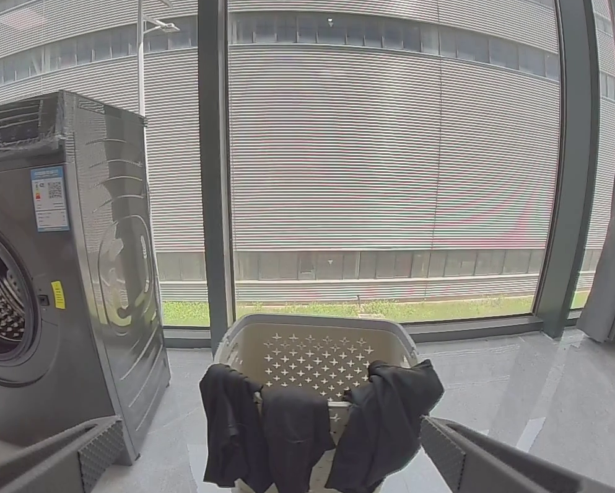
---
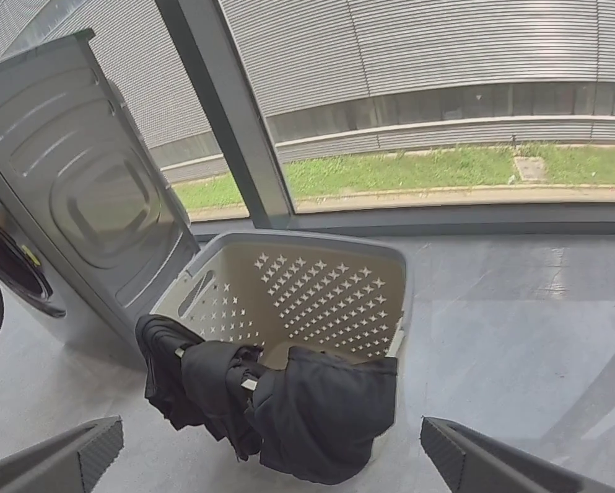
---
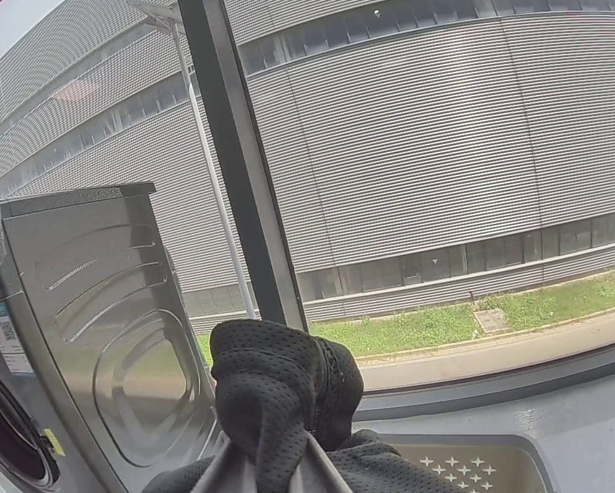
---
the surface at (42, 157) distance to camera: 0.963 meters
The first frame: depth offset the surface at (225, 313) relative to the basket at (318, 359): 0.318 meters
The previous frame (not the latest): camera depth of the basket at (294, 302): 0.659 meters
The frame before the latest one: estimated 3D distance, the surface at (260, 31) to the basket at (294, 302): 0.693 meters
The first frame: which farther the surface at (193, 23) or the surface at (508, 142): the surface at (508, 142)
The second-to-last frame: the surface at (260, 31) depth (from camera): 0.752 meters
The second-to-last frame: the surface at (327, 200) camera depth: 1.081 meters
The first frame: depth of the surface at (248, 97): 1.038 meters
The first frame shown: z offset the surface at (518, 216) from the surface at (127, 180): 0.600 meters
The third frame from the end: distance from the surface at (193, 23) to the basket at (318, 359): 1.123 meters
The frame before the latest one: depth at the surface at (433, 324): 0.732 meters
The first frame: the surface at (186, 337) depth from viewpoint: 1.170 meters
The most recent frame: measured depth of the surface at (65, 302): 0.382 meters
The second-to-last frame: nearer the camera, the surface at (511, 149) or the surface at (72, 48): the surface at (72, 48)
